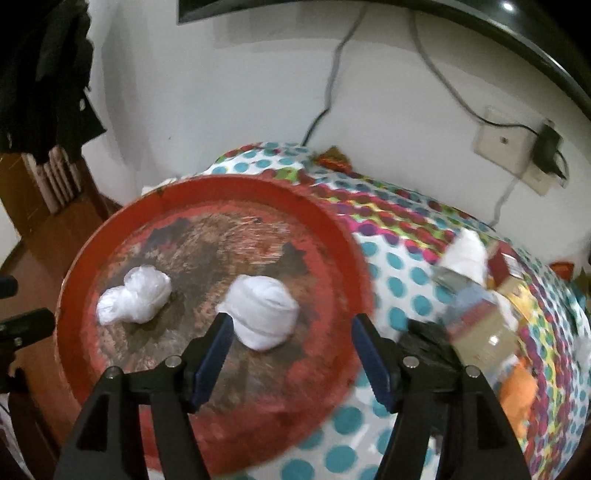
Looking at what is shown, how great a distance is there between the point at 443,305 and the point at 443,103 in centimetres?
28.7

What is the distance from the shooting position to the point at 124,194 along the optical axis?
1.027m

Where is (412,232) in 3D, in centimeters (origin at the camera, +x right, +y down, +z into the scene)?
(16.3, -3.0, 27.5)

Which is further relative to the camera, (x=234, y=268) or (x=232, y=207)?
(x=232, y=207)

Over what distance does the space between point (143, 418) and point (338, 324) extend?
0.630ft

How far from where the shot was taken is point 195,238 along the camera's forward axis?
0.842 feet

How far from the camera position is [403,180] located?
0.349 meters

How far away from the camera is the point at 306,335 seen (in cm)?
18.3

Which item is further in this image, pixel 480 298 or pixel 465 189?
pixel 465 189

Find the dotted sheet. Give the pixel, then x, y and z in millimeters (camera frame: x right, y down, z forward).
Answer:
(403,281), at (120, 28, 223)

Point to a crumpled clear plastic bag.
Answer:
[135,297]

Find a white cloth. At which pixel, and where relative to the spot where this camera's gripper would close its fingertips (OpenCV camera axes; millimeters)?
(467,255), offset (188, -36, 61)

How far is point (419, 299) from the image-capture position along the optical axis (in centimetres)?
20.7

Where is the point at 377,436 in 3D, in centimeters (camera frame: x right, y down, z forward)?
(6.6, 13.9, 12.3)

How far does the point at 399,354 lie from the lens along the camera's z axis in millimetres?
76

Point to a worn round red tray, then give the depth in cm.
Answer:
[332,236], 23.2 cm

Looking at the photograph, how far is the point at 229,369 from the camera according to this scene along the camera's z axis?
0.161 m

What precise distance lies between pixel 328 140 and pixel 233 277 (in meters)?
0.299

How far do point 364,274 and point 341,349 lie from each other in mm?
65

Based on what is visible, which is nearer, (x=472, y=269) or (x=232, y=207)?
(x=472, y=269)

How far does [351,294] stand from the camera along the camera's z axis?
0.637ft
